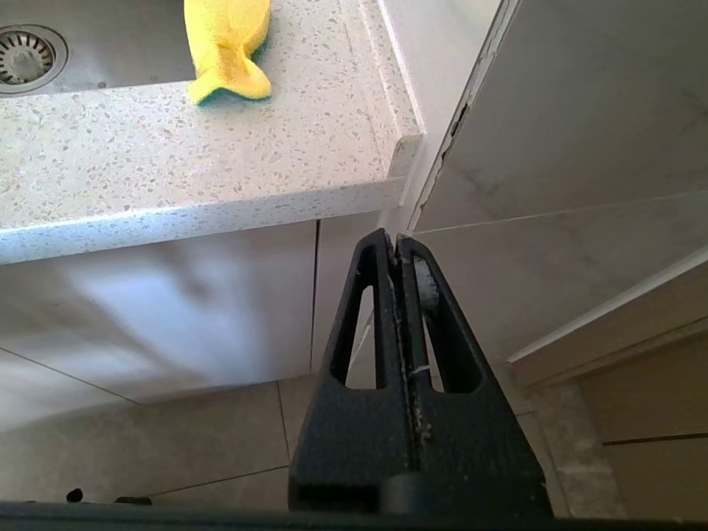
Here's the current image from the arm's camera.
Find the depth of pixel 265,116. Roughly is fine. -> 32 centimetres
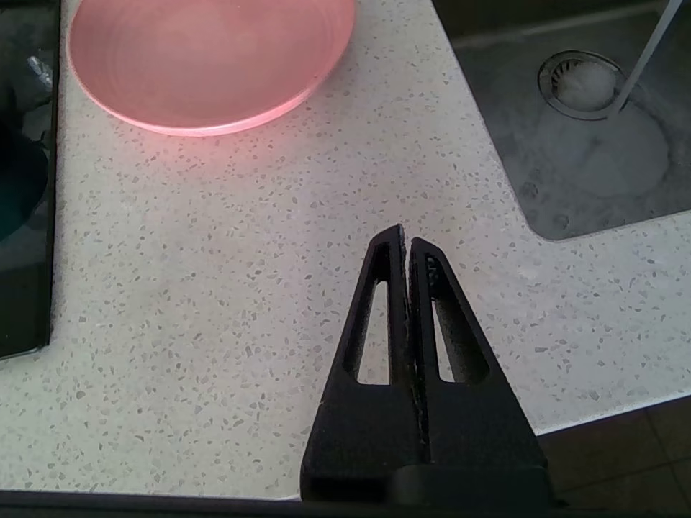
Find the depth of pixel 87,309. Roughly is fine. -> 28 centimetres
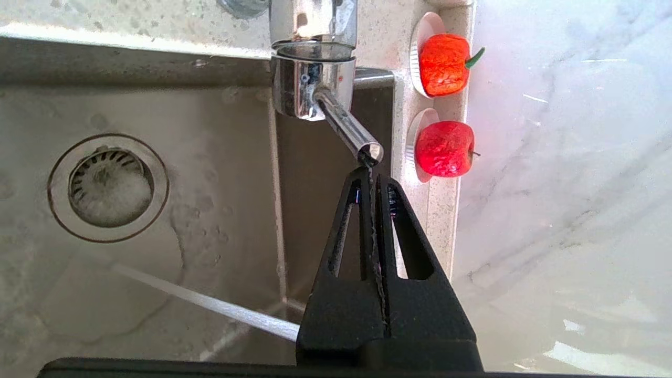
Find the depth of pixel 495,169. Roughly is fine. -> 50 centimetres
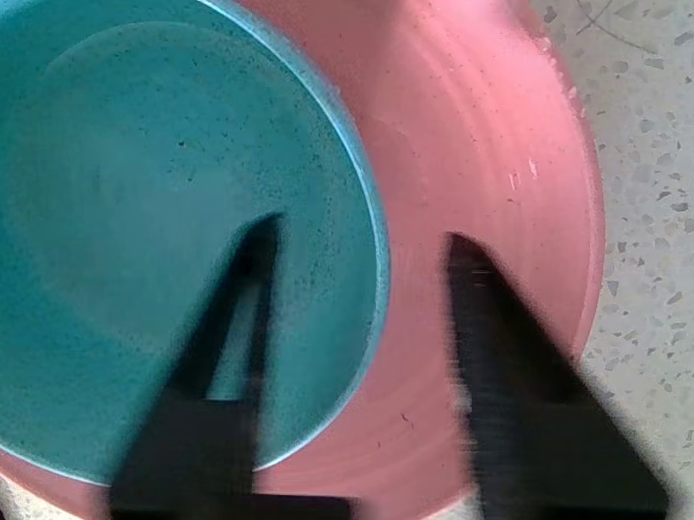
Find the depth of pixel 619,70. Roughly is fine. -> 14 centimetres
